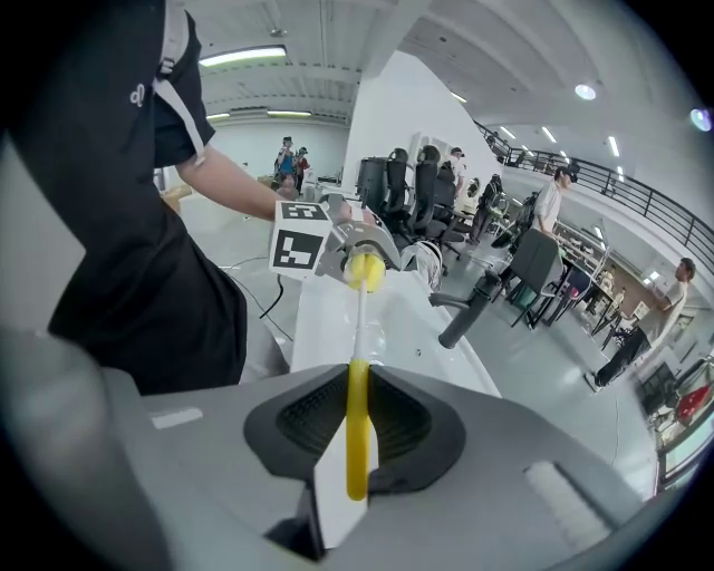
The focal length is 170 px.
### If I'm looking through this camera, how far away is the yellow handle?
8.9 centimeters.

